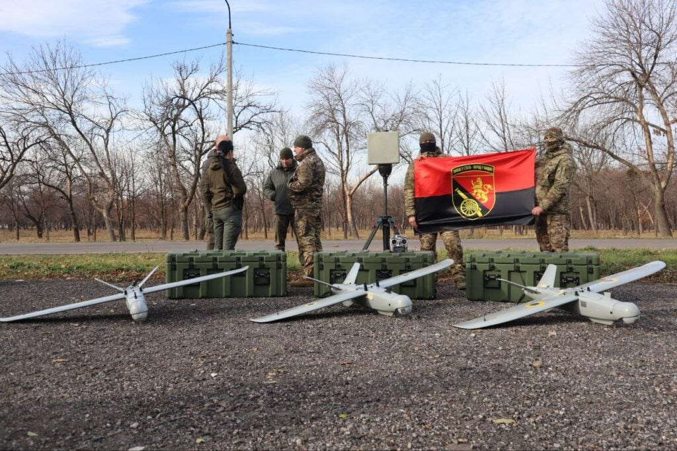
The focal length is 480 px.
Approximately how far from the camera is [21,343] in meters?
5.04

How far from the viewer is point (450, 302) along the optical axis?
7066 millimetres

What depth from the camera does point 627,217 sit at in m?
60.1

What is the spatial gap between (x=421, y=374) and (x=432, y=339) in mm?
1101

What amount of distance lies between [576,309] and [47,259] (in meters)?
12.8

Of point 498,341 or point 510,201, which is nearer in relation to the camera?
point 498,341

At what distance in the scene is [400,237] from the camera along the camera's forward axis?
25.7 ft

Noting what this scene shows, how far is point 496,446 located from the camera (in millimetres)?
2789

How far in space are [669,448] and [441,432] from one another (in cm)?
126

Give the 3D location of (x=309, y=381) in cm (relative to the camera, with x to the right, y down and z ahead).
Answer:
(-23, 125, 388)

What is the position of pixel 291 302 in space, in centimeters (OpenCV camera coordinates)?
(-70, 114, 722)

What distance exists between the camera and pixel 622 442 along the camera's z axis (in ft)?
9.21

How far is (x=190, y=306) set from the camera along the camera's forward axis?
22.9 ft

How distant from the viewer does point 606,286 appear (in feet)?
19.0

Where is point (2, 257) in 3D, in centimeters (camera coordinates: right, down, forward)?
(-956, 90, 1379)

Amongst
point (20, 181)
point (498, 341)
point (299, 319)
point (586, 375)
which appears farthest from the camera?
point (20, 181)

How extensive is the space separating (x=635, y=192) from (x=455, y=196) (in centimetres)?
4334

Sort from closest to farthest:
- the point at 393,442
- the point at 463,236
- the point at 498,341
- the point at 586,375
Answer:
1. the point at 393,442
2. the point at 586,375
3. the point at 498,341
4. the point at 463,236

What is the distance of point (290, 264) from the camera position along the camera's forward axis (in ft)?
35.5

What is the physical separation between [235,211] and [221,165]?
81cm

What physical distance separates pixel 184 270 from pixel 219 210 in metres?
1.25

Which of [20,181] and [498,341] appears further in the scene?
[20,181]

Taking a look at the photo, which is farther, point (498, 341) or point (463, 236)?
point (463, 236)
